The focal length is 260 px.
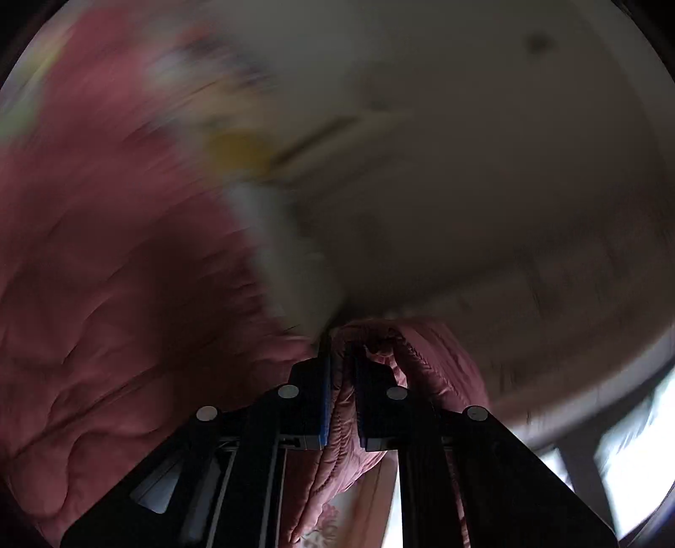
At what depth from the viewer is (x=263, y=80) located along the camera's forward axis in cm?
86.2

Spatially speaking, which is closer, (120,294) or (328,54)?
(120,294)

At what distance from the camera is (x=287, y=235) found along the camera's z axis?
0.815 meters

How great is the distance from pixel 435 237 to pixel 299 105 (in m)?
0.776

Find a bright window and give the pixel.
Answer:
(633, 463)

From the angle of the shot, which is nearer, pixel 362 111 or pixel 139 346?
pixel 139 346

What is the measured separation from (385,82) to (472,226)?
2.203 ft

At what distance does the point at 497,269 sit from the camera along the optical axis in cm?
69.8

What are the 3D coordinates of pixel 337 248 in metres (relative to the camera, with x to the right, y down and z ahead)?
(-0.011, -0.116, 1.055)

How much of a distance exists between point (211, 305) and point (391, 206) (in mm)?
840

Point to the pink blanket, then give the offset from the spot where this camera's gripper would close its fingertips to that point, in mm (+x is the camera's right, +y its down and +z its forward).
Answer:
(404, 350), offset (27, -5, -23)

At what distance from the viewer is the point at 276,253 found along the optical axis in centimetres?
71.9

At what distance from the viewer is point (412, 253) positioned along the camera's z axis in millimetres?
986

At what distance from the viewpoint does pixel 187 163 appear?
275 millimetres

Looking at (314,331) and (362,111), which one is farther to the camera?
(362,111)

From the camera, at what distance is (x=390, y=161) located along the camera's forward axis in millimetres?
903

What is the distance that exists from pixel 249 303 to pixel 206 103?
0.724m

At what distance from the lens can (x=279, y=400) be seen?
7.5 centimetres

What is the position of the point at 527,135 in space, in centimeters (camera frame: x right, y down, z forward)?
(75.4, -57.0, 72.5)
